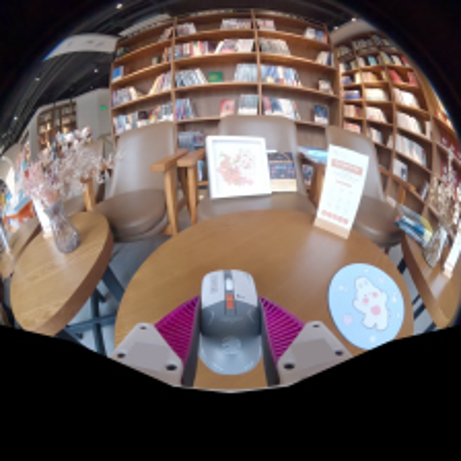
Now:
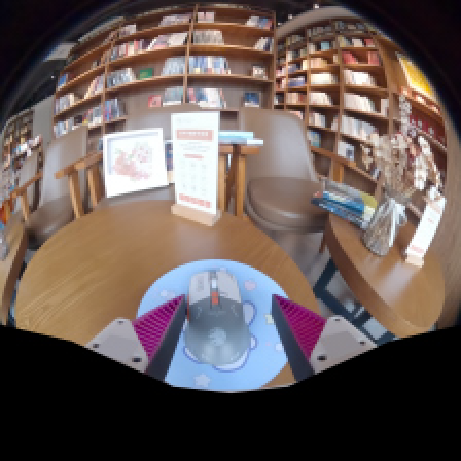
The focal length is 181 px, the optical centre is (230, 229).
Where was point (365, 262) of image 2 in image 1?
[424, 270]
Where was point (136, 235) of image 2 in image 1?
[294, 241]
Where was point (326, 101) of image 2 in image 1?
[381, 118]
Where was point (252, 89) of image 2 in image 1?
[318, 102]
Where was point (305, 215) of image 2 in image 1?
[384, 232]
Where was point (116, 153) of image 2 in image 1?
[220, 156]
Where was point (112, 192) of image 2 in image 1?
[217, 194]
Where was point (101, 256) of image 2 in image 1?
[270, 258]
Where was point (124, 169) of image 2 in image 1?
[229, 173]
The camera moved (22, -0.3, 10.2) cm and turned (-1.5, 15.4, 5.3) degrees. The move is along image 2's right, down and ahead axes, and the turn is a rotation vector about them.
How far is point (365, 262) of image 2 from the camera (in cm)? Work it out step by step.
Match in image 1: (424, 270)
Lens distortion: too large to triangulate
Estimated depth ≈ 28.8 cm
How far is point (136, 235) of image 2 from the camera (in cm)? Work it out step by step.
Match in image 1: (294, 241)
Lens distortion: too large to triangulate
Estimated depth ≈ 31.7 cm
